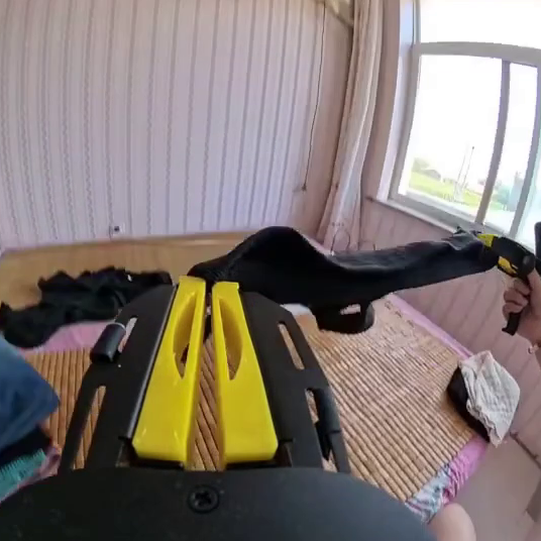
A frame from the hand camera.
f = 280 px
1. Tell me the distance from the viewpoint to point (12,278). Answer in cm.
106.9 cm
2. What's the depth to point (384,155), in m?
2.180 m
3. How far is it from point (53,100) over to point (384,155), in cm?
239.9 cm
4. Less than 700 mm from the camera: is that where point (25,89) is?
No
